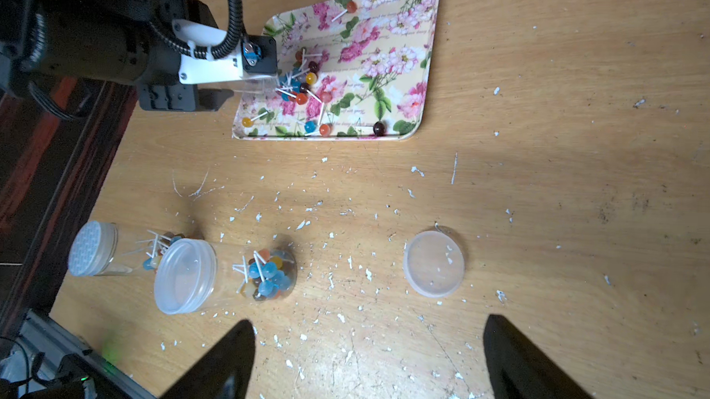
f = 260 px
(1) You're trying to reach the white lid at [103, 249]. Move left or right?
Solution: left
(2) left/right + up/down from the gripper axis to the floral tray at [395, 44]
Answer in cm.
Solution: right: 3.5cm and up: 8.6cm
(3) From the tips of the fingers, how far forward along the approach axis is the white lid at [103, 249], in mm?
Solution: approximately 156mm
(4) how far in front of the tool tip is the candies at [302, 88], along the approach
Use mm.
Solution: approximately 328mm
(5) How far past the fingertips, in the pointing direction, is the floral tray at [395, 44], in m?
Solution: approximately 0.309m
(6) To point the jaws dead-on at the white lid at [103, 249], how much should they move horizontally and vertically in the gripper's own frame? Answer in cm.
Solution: left: 28.1cm and down: 9.6cm
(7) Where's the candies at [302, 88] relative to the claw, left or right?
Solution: left
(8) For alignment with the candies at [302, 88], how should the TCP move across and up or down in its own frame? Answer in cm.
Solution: left: 9.3cm and up: 3.4cm
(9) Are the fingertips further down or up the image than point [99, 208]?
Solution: down
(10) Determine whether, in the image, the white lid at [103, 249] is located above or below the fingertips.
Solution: above
